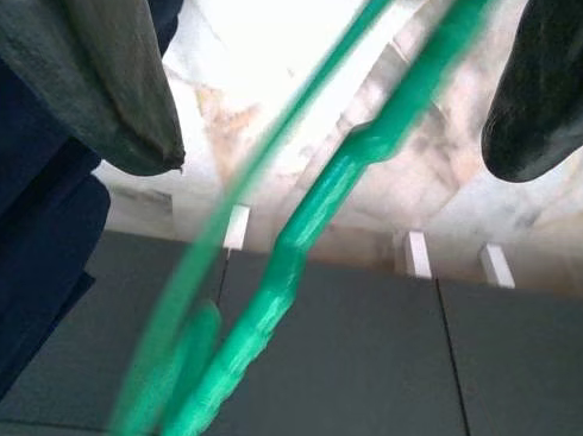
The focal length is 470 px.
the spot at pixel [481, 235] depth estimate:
109.1 cm
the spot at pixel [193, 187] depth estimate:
105.5 cm
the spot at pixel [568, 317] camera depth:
84.3 cm
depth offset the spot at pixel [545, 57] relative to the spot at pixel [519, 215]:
-96.7 cm
